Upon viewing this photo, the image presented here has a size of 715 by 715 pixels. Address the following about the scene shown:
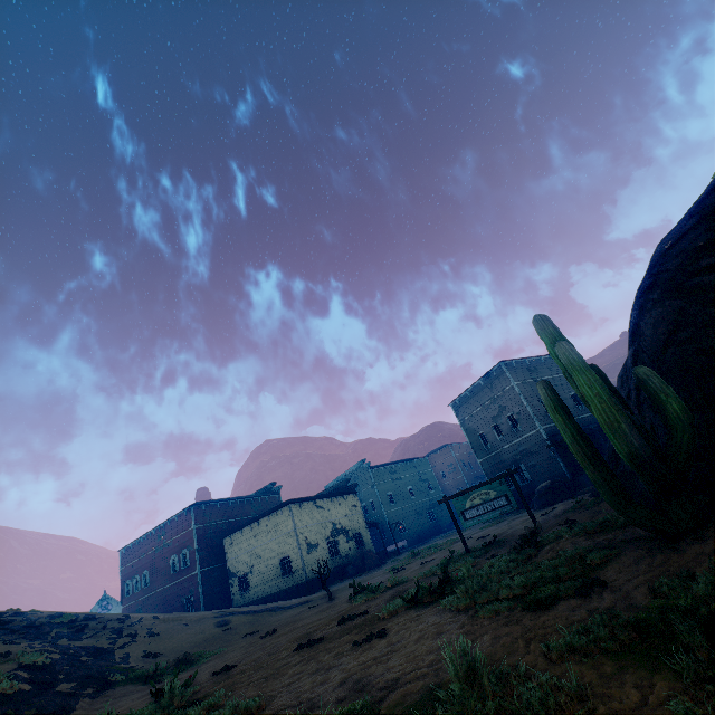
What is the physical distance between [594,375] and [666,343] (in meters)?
3.55

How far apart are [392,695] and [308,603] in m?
17.8

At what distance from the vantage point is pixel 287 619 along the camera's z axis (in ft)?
51.8

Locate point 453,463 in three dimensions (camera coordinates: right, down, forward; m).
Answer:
(18.40, 20.34, 68.88)

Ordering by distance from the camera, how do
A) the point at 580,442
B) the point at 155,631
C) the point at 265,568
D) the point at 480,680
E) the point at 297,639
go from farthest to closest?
the point at 265,568 > the point at 155,631 > the point at 297,639 > the point at 580,442 > the point at 480,680

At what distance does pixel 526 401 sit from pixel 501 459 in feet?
20.0

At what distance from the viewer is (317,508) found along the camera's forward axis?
112 ft

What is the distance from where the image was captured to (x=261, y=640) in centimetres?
1218

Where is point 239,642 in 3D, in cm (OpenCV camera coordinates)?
(-462, 1120, 1402)

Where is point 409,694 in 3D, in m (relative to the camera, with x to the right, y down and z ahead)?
(0.57, 3.70, 3.92)

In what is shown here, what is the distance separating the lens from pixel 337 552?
33219 millimetres

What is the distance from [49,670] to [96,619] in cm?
879

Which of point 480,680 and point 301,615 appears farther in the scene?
point 301,615

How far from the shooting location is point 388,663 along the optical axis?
517cm

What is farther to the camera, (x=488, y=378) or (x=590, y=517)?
(x=488, y=378)

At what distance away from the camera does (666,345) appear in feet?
25.2

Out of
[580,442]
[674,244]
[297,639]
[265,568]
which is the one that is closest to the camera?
[580,442]

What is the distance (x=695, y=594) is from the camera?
133 inches

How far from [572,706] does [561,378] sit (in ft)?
112

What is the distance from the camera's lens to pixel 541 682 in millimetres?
3033

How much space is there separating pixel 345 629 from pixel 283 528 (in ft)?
82.4

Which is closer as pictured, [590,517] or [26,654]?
[590,517]

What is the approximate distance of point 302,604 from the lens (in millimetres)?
19156
